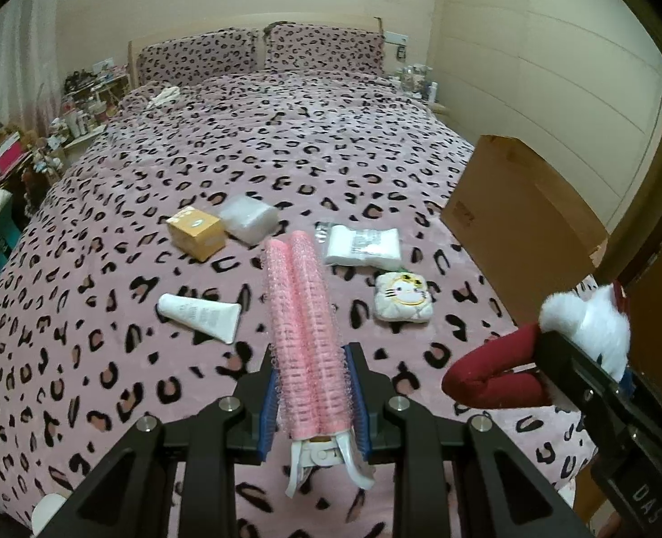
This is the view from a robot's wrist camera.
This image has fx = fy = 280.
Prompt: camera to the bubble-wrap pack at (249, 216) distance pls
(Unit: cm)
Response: That's 36.8 cm.

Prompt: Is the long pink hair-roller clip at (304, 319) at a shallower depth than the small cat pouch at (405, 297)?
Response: Yes

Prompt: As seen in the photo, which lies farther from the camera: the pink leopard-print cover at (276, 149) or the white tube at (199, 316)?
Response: Looks like the pink leopard-print cover.

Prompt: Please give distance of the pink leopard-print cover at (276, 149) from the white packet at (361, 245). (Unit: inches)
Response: Somewhere around 14.5 in.

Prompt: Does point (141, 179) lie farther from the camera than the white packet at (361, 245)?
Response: Yes

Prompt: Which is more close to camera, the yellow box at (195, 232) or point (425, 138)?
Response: The yellow box at (195, 232).

